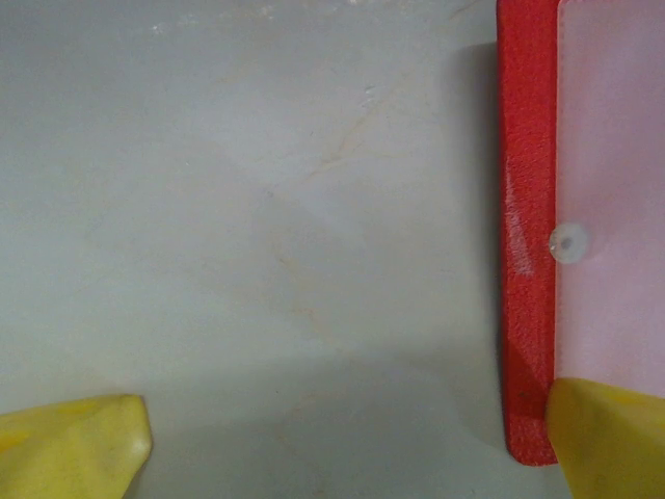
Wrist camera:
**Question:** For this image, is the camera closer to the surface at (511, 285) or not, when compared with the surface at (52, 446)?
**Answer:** Nope

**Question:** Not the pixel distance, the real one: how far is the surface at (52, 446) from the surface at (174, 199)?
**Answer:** About 2.0 inches

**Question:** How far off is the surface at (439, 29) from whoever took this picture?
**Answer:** About 3.4 inches

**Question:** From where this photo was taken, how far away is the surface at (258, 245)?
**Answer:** About 3.5 inches

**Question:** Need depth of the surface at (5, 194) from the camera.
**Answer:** About 3.4 inches

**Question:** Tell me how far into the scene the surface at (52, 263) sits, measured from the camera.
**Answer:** About 3.4 inches

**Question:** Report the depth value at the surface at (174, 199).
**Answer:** About 3.4 inches

